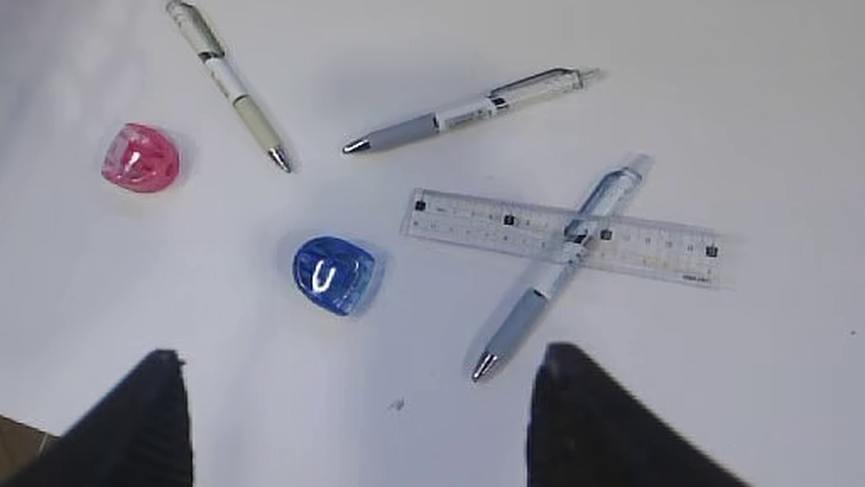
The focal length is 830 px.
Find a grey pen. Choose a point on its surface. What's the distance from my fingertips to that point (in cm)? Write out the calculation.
Where the fingertips would meet: at (353, 370), depth ≈ 12.1 cm
Grey pen: at (554, 83), depth ≈ 45.9 cm
Ahead = object depth - fingertip depth = 45.9 - 12.1 = 33.8 cm
Right of the fingertips ≈ 10.8 cm
Down from the fingertips ≈ -8.8 cm
Straight-line distance = sqrt(ahead^2 + right^2 + down^2) = sqrt(33.8^2 + 10.8^2 + (-8.8)^2) = 36.6 cm
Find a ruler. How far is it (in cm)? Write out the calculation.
Location: (668, 252)
Edges: (407, 208), (727, 261)
Size in the image = sqrt((727 - 407)^2 + (261 - 208)^2) = 324 px
Actual size ≈ 16.5 cm
Distance = focal length * actual size / size in the image = 830 * 16.5 / 324 = 42.3 cm
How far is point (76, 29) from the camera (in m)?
0.532
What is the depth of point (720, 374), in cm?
40.6
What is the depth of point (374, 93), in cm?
48.3
